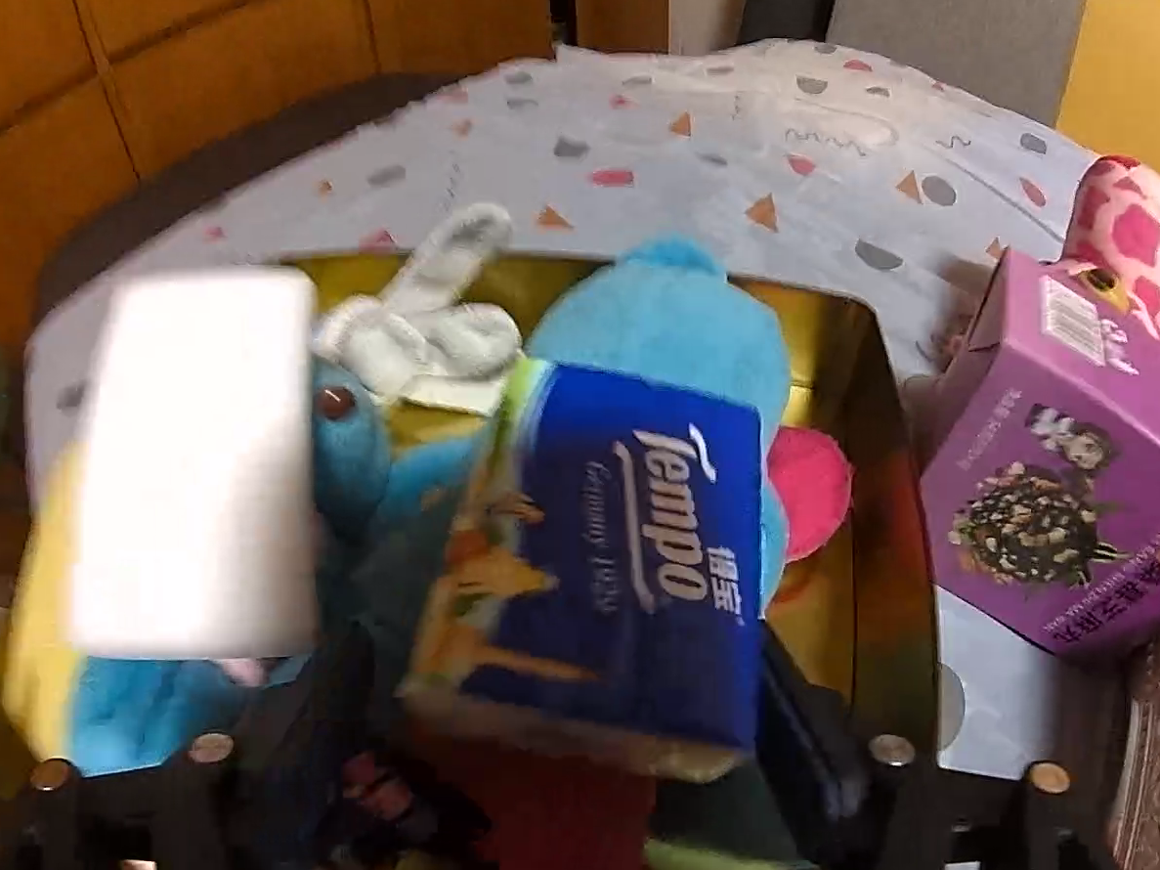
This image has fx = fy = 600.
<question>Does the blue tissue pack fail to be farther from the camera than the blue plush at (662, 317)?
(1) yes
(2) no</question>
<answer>(1)</answer>
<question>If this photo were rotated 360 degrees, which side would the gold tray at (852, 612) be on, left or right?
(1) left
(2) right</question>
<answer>(2)</answer>
